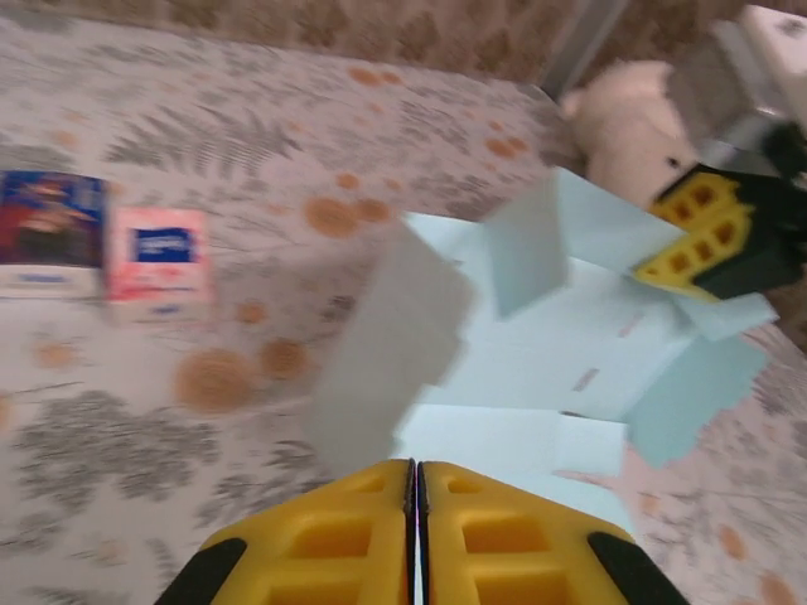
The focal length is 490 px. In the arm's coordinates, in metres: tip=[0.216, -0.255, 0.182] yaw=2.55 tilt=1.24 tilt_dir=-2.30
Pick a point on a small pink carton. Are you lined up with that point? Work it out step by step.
Small pink carton: at (160, 276)
Going straight down, the gripper lands: below the picture
Gap right in the picture ≈ -0.095 m
Gap up in the picture ≈ 0.157 m
Picture right, in the arm's axes = (cos(yaw), sin(yaw)) = (cos(2.55), sin(2.55)) = (-0.830, 0.558)
Picture up, in the arm's axes = (-sin(yaw), cos(yaw)) = (-0.558, -0.830)
Move = gap right × picture right + gap up × picture up = -0.095 × (-0.830, 0.558) + 0.157 × (-0.558, -0.830) = (-0.009, -0.183) m
Target = tip + move = (0.216, -0.255) + (-0.009, -0.183) = (0.207, -0.438) m
Length of the move = √((-0.009)² + (-0.183)²) = 0.183 m
Lined up (within 0.02 m)? 0.183 ≥ 0.02, so no
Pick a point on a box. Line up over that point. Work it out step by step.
Box: at (52, 211)
Going straight down, the gripper lands: below the picture
Gap right in the picture ≈ -0.160 m
Gap up in the picture ≈ 0.183 m
Picture right, in the arm's axes = (cos(yaw), sin(yaw)) = (cos(2.55), sin(2.55)) = (-0.830, 0.558)
Picture up, in the arm's axes = (-sin(yaw), cos(yaw)) = (-0.558, -0.830)
Move = gap right × picture right + gap up × picture up = -0.160 × (-0.830, 0.558) + 0.183 × (-0.558, -0.830) = (0.031, -0.241) m
Target = tip + move = (0.216, -0.255) + (0.031, -0.241) = (0.247, -0.496) m
Length of the move = √(0.031² + (-0.241)²) = 0.243 m
Lined up before moving (within 0.02 m)? 0.243 ≥ 0.02, so no
